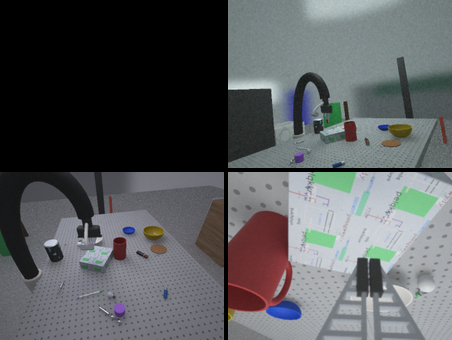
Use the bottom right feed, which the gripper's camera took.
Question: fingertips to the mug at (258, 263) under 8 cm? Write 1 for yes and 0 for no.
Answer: 0

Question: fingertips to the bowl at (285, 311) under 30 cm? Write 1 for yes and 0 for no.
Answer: 0

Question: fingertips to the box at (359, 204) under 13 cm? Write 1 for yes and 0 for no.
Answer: 1

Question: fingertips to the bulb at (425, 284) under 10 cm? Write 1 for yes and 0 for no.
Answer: 0

